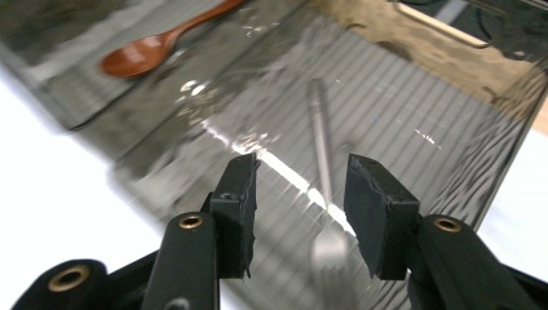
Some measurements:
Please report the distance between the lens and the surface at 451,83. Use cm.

25 cm

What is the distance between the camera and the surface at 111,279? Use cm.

6 cm

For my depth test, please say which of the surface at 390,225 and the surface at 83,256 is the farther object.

The surface at 83,256

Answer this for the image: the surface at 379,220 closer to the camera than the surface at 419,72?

Yes

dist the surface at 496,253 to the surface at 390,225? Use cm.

17 cm

